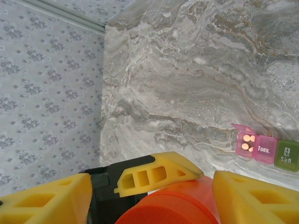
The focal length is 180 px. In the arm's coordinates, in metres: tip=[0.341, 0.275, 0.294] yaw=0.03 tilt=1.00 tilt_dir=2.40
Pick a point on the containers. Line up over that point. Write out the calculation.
Containers: at (266, 149)
Where the gripper would land: (284, 155)
Error right in the image ≈ -0.021 m
Error up in the image ≈ 0.009 m
Image right, in the arm's axes = (cos(yaw), sin(yaw)) = (cos(0.03), sin(0.03)) = (1.000, 0.030)
Image up, in the arm's axes = (-sin(yaw), cos(yaw)) = (-0.030, 1.000)
Move = error right × image right + error up × image up = -0.021 × (1.000, 0.030) + 0.009 × (-0.030, 1.000) = (-0.021, 0.008) m
New position = tip + move = (0.341, 0.275) + (-0.021, 0.008) = (0.320, 0.283) m
Length of the move = √((-0.021)² + 0.008²) = 0.022 m
Lined up before moving (within 0.02 m)? 0.022 ≥ 0.02, so no
